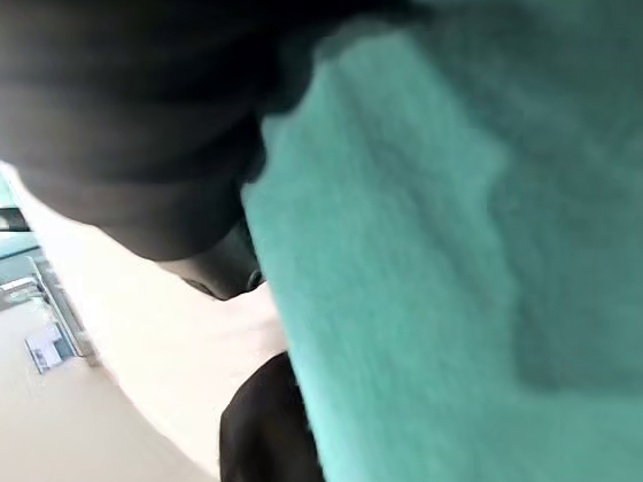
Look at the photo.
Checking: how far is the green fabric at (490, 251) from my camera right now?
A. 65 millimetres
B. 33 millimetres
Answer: A
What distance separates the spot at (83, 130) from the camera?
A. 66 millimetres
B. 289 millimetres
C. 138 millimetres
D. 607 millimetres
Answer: A
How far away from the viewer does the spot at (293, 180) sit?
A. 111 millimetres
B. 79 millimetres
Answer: B
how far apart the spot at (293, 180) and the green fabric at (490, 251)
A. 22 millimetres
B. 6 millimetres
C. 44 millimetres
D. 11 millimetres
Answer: C
